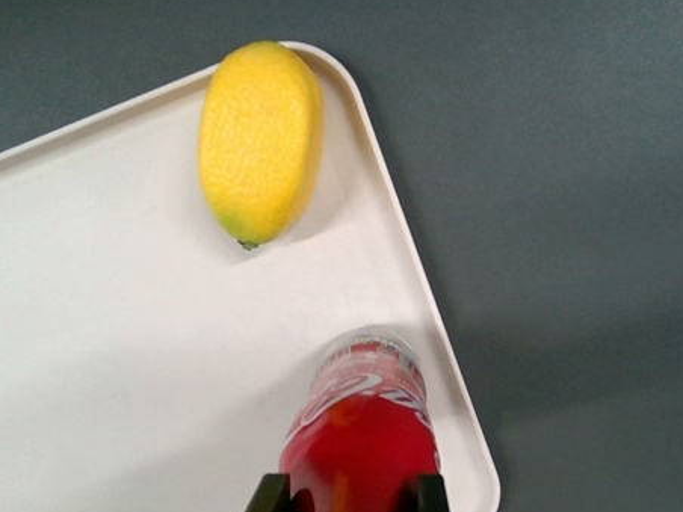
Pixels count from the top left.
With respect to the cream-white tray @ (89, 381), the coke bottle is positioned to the right in the frame.
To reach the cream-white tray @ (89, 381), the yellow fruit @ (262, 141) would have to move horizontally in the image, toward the left.
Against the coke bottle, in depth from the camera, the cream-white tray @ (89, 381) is farther.
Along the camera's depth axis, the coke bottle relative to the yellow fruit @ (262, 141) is closer.
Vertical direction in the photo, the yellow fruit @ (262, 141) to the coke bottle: down.
